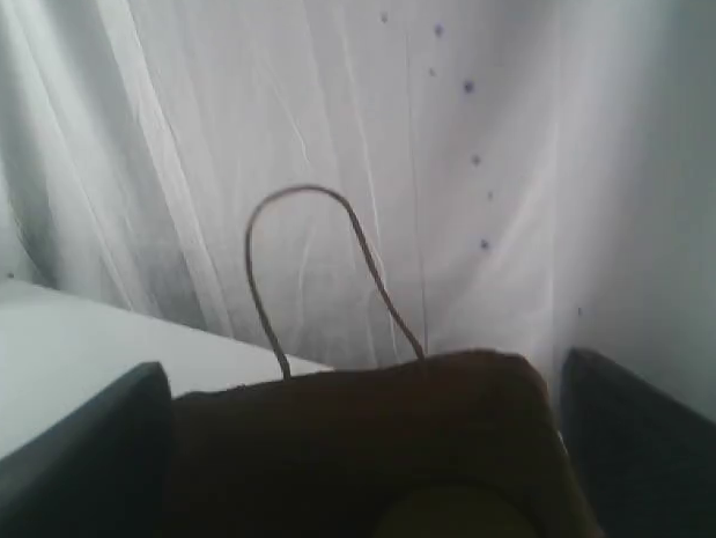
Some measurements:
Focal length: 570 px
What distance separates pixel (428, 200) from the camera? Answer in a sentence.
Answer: The camera is 639 mm from pixel (428, 200).
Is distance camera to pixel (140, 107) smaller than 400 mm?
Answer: Nope.
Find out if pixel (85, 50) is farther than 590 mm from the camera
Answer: Yep.
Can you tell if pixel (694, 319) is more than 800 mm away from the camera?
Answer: Nope.
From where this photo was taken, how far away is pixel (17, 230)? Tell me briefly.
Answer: Around 1235 mm.
